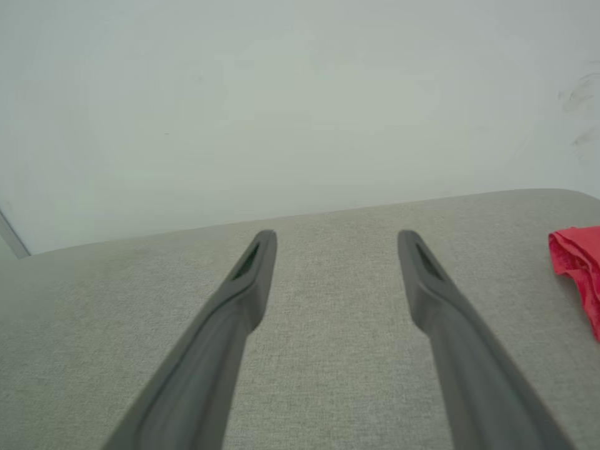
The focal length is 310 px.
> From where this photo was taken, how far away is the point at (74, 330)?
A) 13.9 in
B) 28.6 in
A
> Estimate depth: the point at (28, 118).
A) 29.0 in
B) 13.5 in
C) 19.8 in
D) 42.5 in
A
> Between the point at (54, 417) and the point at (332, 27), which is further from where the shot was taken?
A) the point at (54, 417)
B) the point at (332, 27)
B
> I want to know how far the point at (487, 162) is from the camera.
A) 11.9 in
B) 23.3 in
B
